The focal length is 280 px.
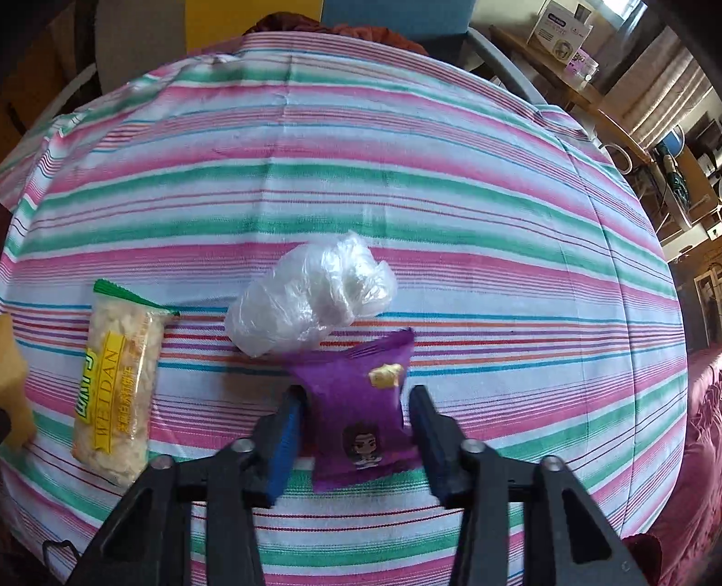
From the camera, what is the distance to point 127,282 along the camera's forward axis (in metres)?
0.126

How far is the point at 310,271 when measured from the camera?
0.111 meters

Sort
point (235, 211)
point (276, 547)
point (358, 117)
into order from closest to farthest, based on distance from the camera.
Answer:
point (276, 547), point (235, 211), point (358, 117)

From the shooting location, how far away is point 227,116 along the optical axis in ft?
0.599

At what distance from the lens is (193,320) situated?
0.414 feet

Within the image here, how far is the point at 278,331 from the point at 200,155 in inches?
6.19

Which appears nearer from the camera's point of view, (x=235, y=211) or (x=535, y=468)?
(x=535, y=468)

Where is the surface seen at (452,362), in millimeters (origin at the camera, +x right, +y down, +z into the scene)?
(48, 36, 140)

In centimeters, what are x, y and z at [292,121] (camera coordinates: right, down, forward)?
(-5.2, -13.7, 18.8)

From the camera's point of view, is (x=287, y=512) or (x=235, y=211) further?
(x=235, y=211)

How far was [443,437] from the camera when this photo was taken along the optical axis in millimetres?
79

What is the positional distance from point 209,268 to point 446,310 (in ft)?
0.433

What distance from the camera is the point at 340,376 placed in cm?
10.0

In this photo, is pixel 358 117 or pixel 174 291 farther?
pixel 358 117

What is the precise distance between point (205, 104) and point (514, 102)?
1.243 feet

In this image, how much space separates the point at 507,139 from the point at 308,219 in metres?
0.226

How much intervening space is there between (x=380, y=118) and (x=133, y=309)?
0.727 ft

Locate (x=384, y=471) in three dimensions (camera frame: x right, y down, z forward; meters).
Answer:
(0.010, 0.072, 0.097)

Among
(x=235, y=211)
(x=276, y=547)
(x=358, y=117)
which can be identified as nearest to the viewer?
(x=276, y=547)

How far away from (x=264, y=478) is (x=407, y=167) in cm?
19.7

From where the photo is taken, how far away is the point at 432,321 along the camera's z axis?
14.7 centimetres

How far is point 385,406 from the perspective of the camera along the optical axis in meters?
0.095

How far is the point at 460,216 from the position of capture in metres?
0.177
